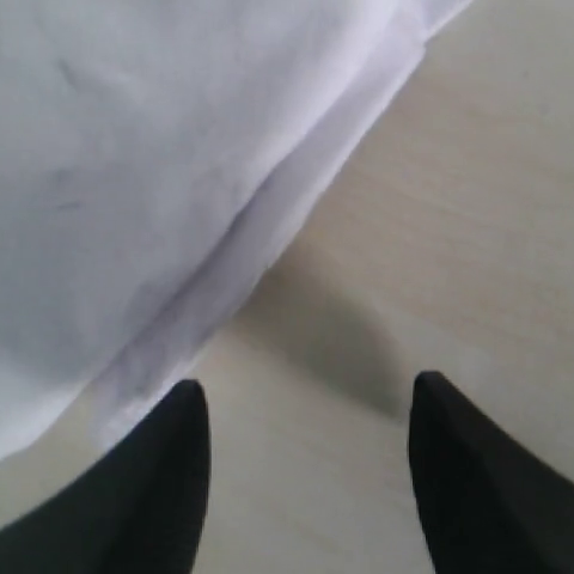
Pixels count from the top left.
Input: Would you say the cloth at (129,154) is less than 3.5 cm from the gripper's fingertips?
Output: Nope
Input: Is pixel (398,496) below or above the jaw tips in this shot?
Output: Below
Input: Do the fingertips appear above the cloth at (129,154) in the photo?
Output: Nope
